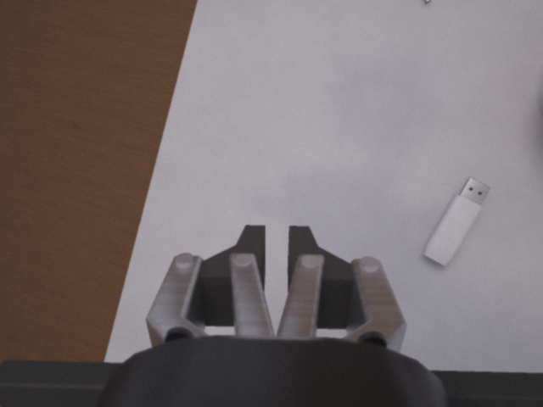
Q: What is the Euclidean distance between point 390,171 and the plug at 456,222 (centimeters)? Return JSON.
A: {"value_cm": 4.7}
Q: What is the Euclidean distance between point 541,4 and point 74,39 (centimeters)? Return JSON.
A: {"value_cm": 143.5}
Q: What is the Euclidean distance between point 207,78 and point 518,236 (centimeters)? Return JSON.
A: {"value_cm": 21.9}
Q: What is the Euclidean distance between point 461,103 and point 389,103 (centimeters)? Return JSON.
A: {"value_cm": 4.2}
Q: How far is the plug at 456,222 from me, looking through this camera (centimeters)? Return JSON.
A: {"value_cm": 21.0}
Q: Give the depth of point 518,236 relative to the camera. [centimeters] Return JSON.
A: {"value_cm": 21.1}
